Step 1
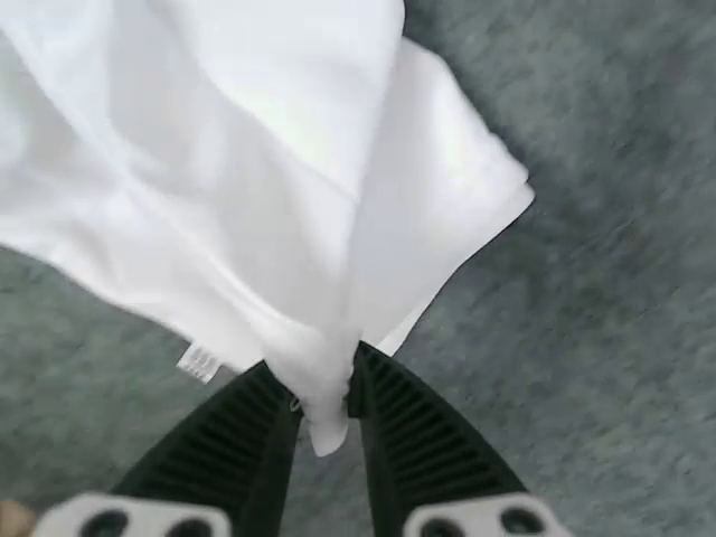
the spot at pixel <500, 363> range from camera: 23.0 cm.
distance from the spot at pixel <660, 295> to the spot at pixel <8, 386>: 28.3 cm.
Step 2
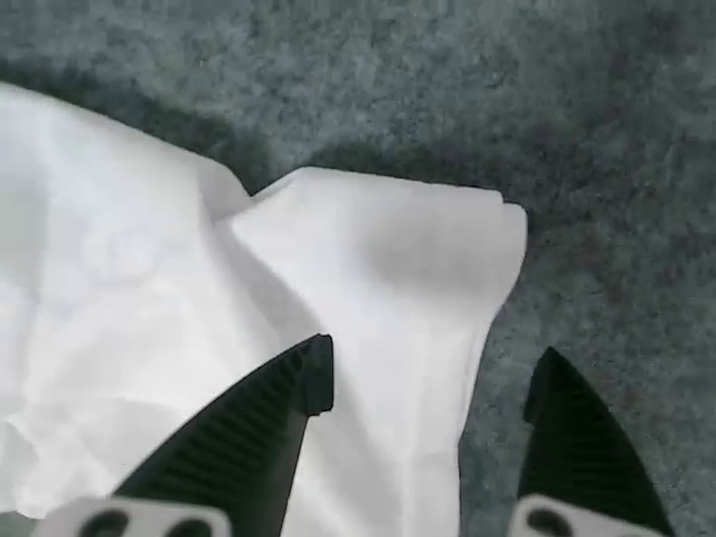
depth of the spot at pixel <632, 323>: 17.3 cm.
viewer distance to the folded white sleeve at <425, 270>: 15.1 cm.
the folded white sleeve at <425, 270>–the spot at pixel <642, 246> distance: 7.5 cm.
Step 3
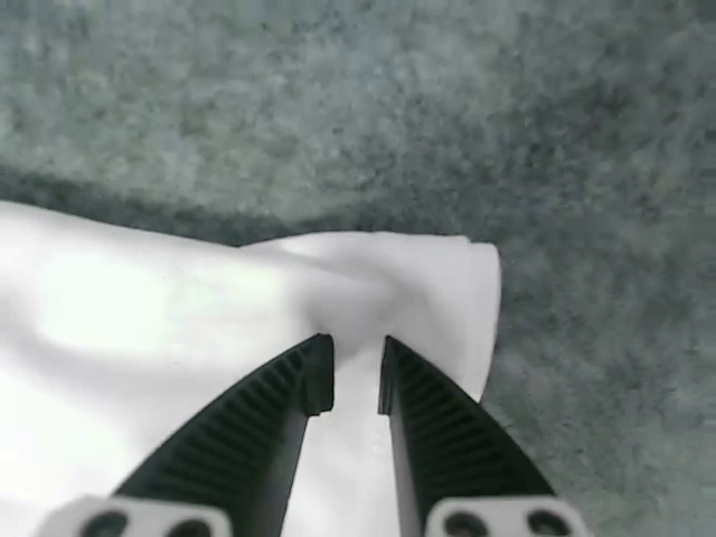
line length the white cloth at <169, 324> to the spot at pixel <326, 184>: 4.9 cm.
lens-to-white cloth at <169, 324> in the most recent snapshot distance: 11.7 cm.
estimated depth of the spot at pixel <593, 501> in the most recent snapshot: 14.6 cm.
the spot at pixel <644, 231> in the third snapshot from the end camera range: 22.0 cm.
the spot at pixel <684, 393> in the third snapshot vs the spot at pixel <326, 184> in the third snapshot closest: The spot at pixel <326, 184> in the third snapshot.
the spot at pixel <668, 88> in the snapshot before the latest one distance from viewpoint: 15.5 cm.
